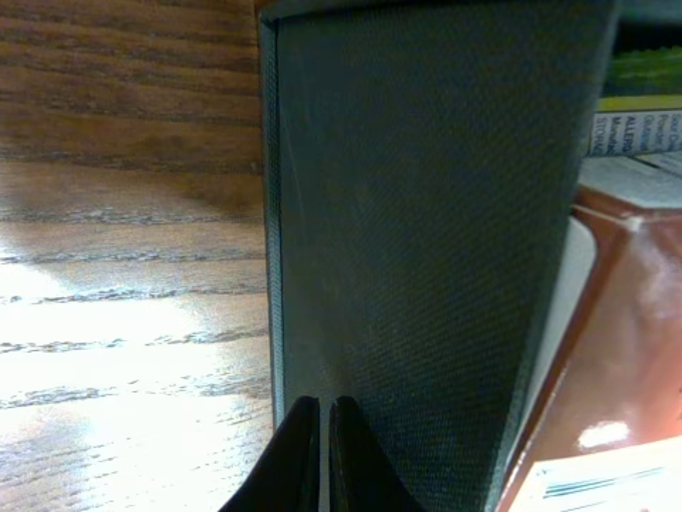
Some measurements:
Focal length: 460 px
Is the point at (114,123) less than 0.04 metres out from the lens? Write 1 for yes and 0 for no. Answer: 0
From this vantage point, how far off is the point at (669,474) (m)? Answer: 0.077
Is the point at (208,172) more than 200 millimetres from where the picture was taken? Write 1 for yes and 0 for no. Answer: 0
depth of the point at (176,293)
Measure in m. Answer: 0.116
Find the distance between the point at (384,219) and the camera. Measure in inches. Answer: 2.9
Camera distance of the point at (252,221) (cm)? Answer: 11.8
